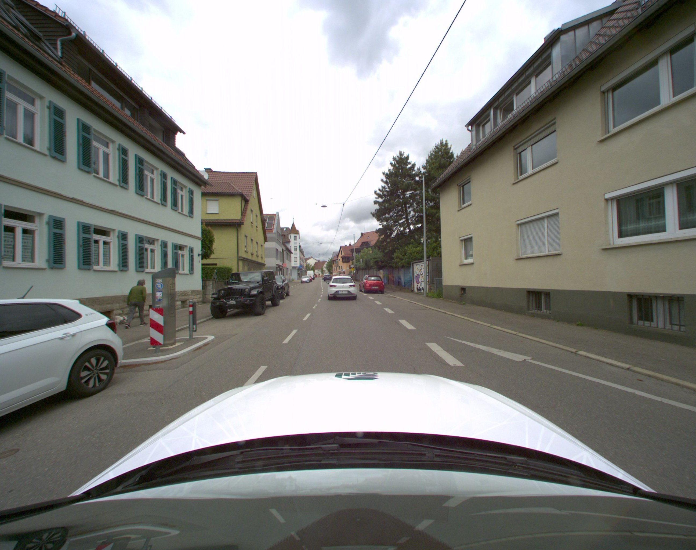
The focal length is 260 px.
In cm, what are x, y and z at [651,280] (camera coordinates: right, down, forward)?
(677, 16, 590)

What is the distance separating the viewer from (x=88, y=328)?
145 inches

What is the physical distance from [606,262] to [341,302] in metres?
10.5

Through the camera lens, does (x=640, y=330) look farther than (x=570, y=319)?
No

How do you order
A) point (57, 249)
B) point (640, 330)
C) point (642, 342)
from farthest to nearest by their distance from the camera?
point (57, 249) > point (640, 330) > point (642, 342)

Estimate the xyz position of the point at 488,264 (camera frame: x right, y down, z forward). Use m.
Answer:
(5.97, -0.39, 11.48)

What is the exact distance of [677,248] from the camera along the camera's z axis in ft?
17.9

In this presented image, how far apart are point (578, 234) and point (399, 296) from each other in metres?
11.2

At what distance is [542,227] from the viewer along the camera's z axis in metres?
8.87

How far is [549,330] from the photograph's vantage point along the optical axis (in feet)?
23.0

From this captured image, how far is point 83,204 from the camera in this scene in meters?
7.87

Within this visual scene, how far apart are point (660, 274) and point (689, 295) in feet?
2.06

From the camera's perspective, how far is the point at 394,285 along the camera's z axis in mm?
25824

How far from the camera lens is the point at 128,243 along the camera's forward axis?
31.4 ft

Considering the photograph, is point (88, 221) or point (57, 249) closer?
point (57, 249)

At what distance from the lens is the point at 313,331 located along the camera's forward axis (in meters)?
6.99

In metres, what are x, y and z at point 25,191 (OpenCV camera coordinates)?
(-8.10, -2.00, 6.44)

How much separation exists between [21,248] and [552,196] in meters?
14.7

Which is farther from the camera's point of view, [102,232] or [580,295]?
[102,232]

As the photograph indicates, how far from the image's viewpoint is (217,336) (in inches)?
275

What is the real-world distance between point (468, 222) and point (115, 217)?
47.7 ft

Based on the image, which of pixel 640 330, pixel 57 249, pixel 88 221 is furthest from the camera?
pixel 88 221

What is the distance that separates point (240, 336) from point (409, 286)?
16959 millimetres
